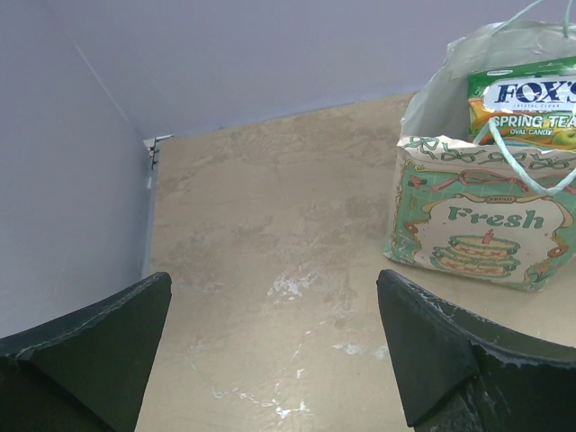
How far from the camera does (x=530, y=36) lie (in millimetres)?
356

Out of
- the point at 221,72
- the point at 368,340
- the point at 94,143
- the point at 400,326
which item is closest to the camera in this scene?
the point at 400,326

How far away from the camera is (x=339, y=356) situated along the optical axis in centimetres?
44.8

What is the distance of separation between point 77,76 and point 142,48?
10.9 cm

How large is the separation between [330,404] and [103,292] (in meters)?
0.343

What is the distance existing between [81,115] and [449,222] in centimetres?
52.9

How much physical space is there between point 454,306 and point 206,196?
55.0 cm

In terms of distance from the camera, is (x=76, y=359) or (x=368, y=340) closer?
(x=76, y=359)

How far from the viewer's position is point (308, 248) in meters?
0.532

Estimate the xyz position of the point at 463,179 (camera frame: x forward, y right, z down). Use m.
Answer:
(0.308, 0.152, -0.035)

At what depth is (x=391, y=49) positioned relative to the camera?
0.616 meters

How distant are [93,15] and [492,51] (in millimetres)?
542

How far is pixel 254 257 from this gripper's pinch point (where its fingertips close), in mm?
394

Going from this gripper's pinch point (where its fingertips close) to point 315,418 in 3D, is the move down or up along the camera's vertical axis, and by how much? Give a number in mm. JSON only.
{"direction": "down", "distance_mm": 215}

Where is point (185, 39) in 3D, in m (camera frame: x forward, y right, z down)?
(0.558, -0.172, -0.289)

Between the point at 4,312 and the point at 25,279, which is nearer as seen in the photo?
the point at 4,312

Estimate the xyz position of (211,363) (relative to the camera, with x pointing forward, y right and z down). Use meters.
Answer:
(0.465, -0.109, 0.193)

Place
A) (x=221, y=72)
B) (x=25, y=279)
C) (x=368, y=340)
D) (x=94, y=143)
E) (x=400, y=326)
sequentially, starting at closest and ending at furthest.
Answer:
(x=400, y=326)
(x=25, y=279)
(x=368, y=340)
(x=94, y=143)
(x=221, y=72)

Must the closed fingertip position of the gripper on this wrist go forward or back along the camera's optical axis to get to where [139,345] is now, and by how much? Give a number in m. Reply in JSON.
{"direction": "back", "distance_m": 0.031}

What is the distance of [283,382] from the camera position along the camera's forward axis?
0.441 metres

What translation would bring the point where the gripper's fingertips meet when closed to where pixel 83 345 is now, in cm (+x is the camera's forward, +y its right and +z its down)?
(-6.3, -4.3, 0.6)

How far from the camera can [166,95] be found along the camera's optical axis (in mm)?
638

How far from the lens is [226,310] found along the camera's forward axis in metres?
0.500

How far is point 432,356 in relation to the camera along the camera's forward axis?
0.306ft

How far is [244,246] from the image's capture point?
1.804 feet

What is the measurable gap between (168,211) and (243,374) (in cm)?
30.3

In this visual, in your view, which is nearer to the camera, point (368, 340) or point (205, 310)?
point (368, 340)
